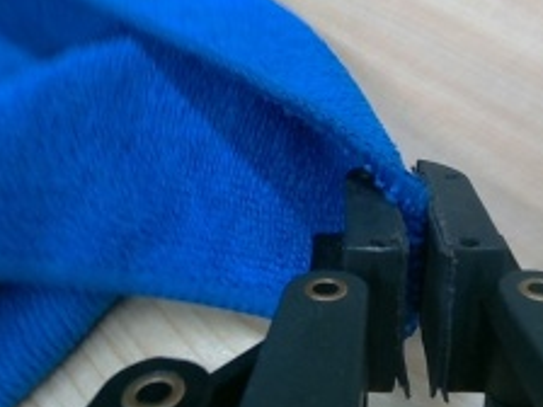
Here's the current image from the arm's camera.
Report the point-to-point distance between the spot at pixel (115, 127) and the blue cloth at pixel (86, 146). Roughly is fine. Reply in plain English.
Estimated: 1 cm.
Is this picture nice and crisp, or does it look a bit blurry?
It looks a little soft and blurry, without much fine detail.
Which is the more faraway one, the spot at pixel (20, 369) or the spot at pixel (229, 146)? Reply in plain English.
The spot at pixel (229, 146), it's more distant.
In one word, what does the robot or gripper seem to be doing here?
Grasping
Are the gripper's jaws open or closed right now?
Closed on the cloth
